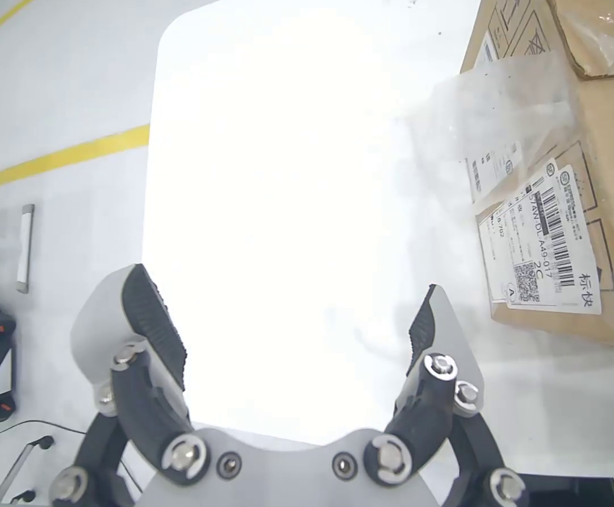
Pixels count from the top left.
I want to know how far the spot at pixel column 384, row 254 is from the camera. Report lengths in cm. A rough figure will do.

Roughly 29 cm.

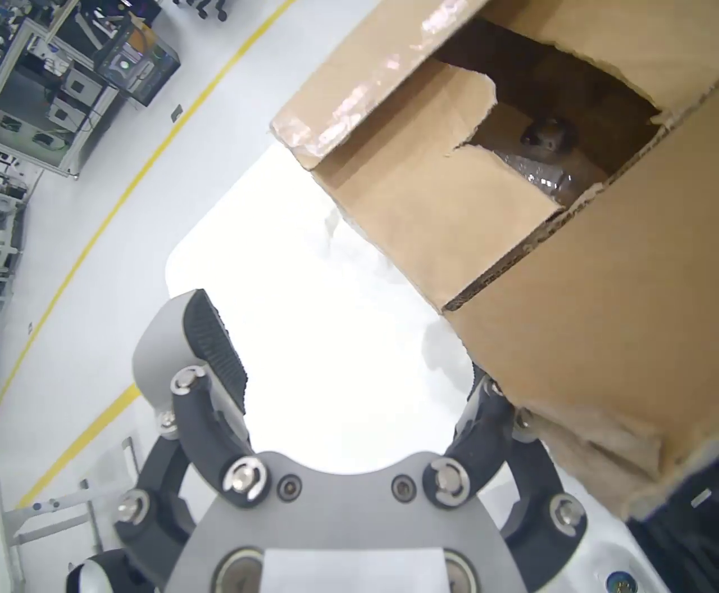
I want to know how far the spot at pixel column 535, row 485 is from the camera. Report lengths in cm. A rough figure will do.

Roughly 7 cm.

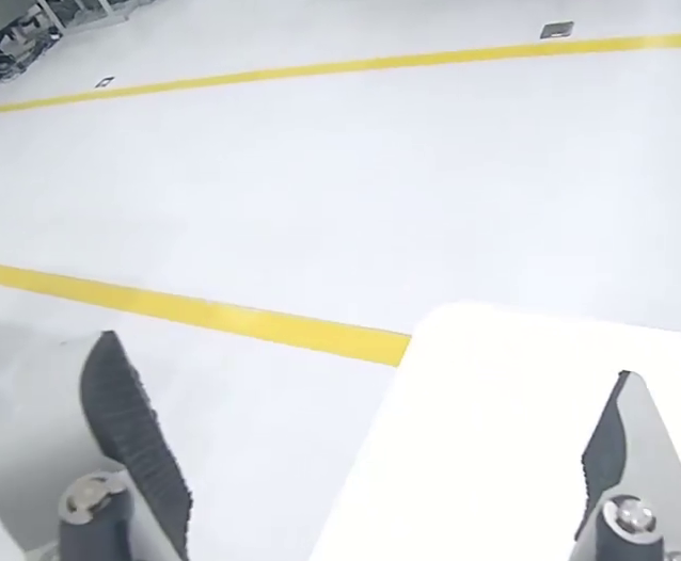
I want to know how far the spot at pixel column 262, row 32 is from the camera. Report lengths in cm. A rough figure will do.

Roughly 302 cm.

